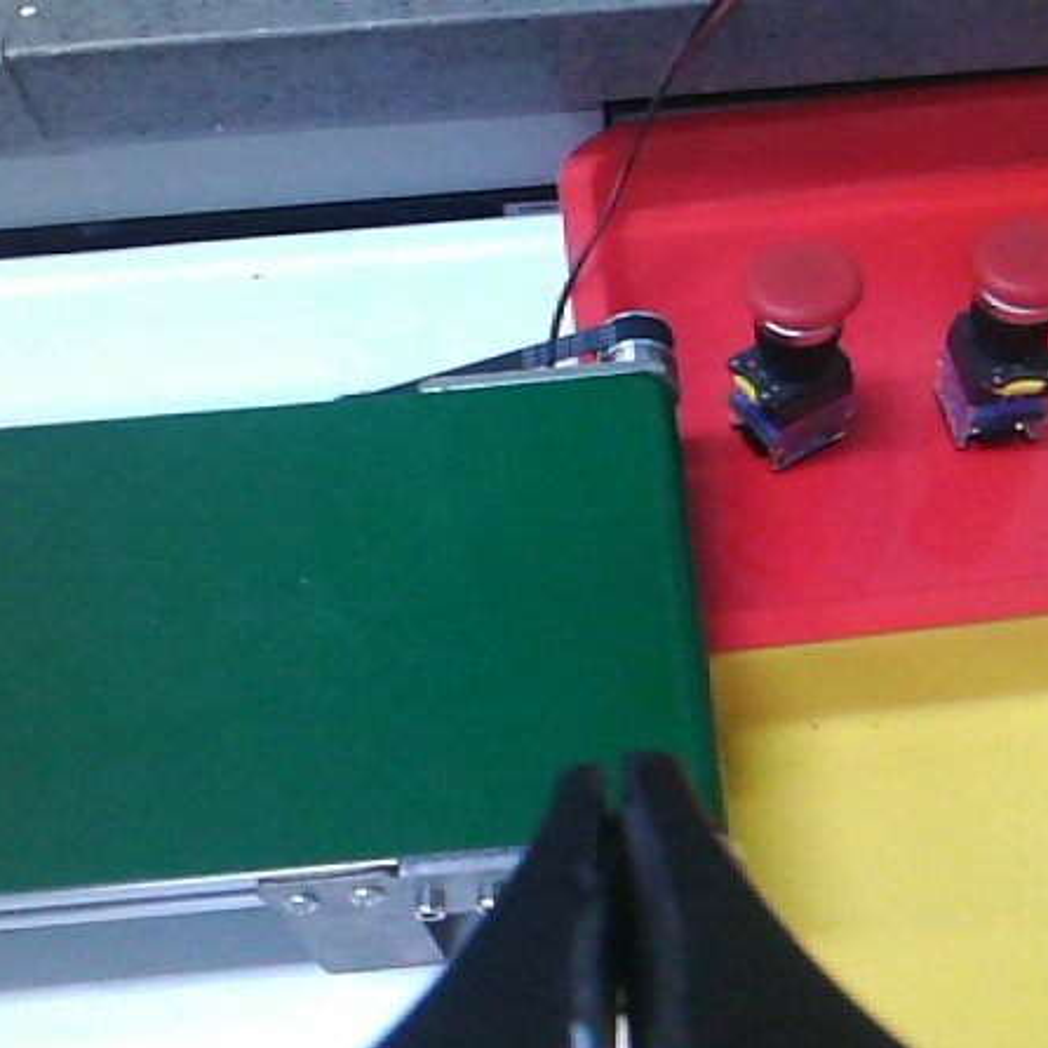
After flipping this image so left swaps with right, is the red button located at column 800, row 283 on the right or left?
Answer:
left
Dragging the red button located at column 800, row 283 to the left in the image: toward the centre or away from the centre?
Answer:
toward the centre
